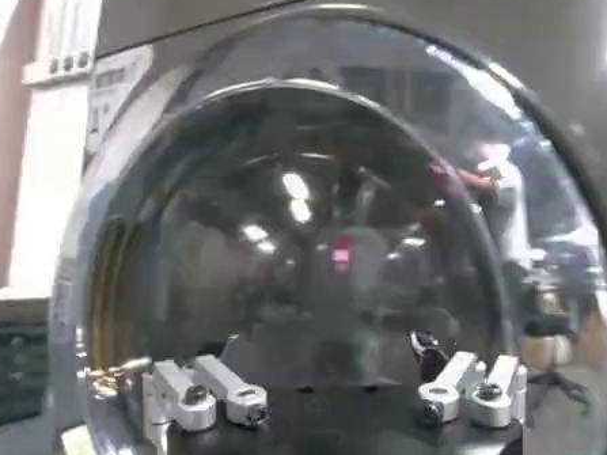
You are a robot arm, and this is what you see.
Input: Which sits further from the lens, pixel (x=279, y=454) or pixel (x=306, y=3)? Tell me briefly.
Output: From the camera's viewpoint, the farther of pixel (x=306, y=3) and pixel (x=279, y=454) is pixel (x=306, y=3).
Input: How far is pixel (x=156, y=330) from where the picture was taken, in inches? No need to be exact. Tell me briefly.
Output: Pixel (x=156, y=330) appears at a camera distance of 20 inches.
Input: how far is it pixel (x=200, y=165) to pixel (x=242, y=435)
Use inches. No need to be exact. Tell me briefly.
Output: The Euclidean distance from pixel (x=200, y=165) to pixel (x=242, y=435) measures 14 inches.
Input: I want to know how far pixel (x=581, y=336) is from pixel (x=306, y=3). Use inches. No need to be exact. Tell me briefly.
Output: The direct distance between pixel (x=581, y=336) and pixel (x=306, y=3) works out to 14 inches.
